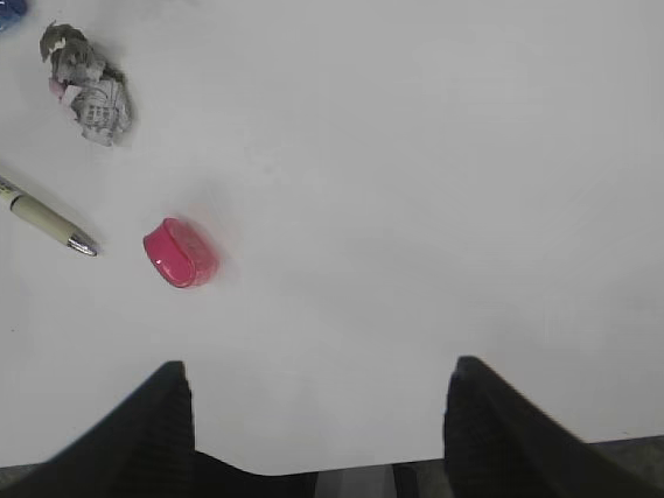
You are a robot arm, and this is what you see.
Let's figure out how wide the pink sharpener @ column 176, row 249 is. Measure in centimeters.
~3.9 cm.
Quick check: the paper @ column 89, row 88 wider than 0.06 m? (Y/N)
N.
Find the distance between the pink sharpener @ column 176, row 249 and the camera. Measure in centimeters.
~29.8 cm.
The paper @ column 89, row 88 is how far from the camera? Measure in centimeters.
~31.7 cm.
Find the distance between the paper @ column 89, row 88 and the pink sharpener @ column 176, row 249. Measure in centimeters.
~10.5 cm.
